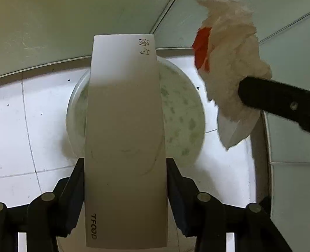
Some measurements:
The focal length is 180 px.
(1) What is the depth value of pixel 173,241?
Solution: It's about 36.0 centimetres away.
(2) Give the depth of the smooth matt paper box located at 126,140 relative to the camera.
Solution: About 10.9 centimetres from the camera.
(3) Work out how far pixel 232,183 is from the camera's viewpoint.
Solution: Approximately 44.9 centimetres.
(4) nearer the camera? pixel 161,26 or pixel 204,154
Solution: Looks like pixel 161,26.
(5) How far away from the viewer does pixel 268,48 sit?
Solution: 39.0 centimetres, roughly.
